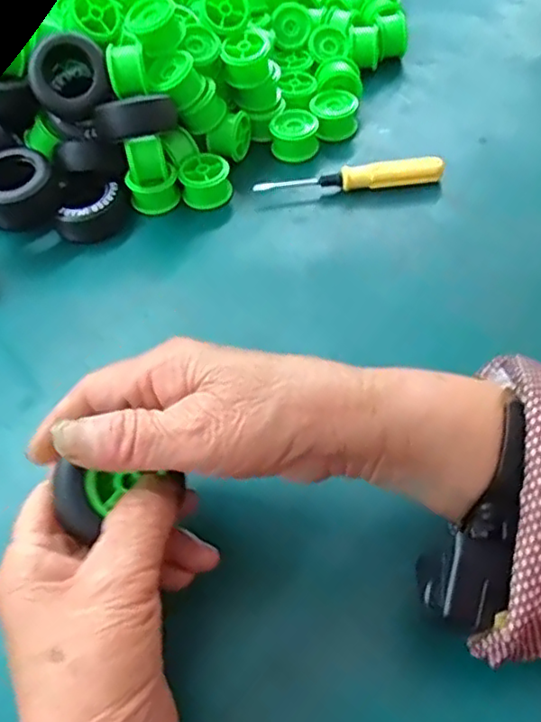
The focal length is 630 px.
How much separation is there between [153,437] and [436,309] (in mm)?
213

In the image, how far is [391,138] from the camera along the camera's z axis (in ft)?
1.50

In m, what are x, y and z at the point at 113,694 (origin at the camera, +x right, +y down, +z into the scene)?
(-0.048, 0.101, 0.192)

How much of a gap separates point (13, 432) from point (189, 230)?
17.0 centimetres

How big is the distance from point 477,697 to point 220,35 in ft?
1.34

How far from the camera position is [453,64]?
0.50 m

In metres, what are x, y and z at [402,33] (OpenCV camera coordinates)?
(0.103, -0.256, 0.491)

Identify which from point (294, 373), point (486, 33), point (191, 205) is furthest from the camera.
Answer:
point (486, 33)

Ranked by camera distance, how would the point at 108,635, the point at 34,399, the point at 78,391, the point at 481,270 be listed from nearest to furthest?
the point at 108,635
the point at 78,391
the point at 34,399
the point at 481,270

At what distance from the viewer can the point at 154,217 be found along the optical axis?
16.72 inches

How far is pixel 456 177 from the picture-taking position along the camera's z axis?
0.43 metres

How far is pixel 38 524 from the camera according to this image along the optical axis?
235 millimetres

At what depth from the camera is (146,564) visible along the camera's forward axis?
0.21 metres

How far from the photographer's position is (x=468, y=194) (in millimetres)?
419

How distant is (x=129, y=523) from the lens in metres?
0.22

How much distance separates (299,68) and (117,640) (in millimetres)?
423

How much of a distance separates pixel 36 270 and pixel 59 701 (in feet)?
0.93

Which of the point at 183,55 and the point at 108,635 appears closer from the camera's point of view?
the point at 108,635

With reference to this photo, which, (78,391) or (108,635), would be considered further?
(78,391)

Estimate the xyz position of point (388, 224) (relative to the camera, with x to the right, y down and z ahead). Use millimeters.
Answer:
(76, -88, 405)

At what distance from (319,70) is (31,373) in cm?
30.2

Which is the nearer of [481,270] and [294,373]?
[294,373]

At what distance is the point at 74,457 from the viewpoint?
0.736 ft
